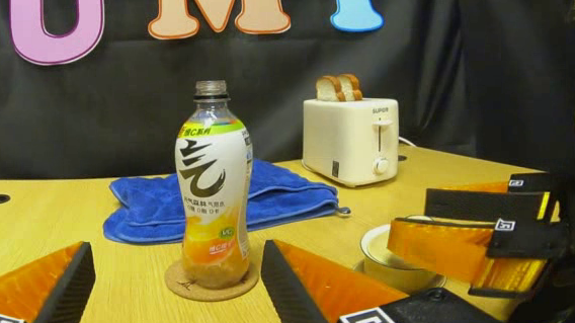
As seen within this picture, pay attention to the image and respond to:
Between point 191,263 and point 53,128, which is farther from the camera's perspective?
point 53,128

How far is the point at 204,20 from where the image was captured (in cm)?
68.9

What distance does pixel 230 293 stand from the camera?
0.895 ft

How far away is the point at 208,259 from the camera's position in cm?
26.1

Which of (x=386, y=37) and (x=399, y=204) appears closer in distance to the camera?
(x=399, y=204)

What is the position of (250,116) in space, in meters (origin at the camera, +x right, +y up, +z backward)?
(-0.090, 0.123, -0.782)

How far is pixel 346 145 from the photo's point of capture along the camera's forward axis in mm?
579

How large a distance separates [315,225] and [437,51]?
74.6cm

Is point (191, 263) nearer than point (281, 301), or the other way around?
point (281, 301)

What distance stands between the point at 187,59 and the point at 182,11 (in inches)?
5.26

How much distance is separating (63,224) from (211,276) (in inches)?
10.49

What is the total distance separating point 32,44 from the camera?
20.36 inches

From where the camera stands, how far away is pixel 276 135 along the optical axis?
80.4 centimetres

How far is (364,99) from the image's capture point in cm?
63.9

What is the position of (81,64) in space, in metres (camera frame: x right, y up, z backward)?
(-0.459, 0.244, -0.590)

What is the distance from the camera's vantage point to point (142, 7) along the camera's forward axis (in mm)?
617

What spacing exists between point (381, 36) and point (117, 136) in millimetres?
759
